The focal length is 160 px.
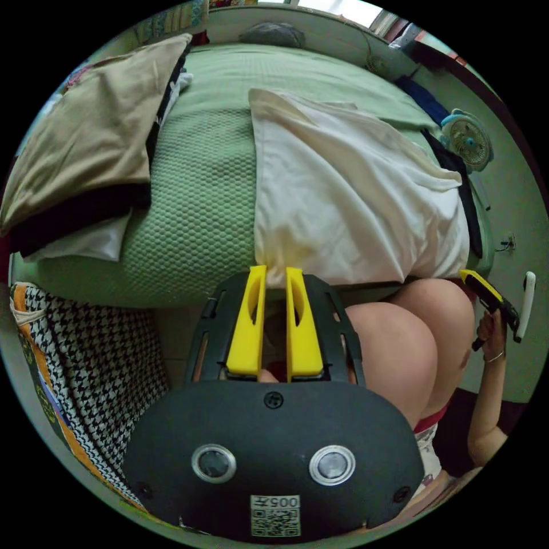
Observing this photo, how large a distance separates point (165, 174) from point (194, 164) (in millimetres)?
44

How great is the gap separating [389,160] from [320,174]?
17.6 cm

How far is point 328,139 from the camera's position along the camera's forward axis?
0.193 metres

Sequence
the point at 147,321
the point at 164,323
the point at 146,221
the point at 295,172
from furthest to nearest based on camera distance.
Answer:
the point at 164,323, the point at 147,321, the point at 295,172, the point at 146,221

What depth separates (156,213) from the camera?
0.160 m

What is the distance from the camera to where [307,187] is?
0.647 feet

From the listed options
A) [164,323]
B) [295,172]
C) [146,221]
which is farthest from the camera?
[164,323]

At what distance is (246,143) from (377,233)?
233 mm

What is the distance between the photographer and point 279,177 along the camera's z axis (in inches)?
7.48

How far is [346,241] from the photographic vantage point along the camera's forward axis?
0.695ft

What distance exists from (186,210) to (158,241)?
5.2 centimetres

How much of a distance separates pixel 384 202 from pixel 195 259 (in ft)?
0.949

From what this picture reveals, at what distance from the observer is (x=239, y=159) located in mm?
180

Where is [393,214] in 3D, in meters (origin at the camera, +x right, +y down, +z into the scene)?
(0.186, -0.105, 0.207)

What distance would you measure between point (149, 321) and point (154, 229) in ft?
1.982

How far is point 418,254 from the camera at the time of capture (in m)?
0.219

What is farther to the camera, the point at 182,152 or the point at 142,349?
the point at 142,349

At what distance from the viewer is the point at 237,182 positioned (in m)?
0.183

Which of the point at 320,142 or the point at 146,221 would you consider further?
the point at 320,142

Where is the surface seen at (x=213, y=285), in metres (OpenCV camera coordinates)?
(-0.085, 0.008, 0.201)

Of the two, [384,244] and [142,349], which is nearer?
[384,244]

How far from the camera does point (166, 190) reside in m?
0.162

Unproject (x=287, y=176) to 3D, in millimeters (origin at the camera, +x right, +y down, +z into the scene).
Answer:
(13, -140, 193)
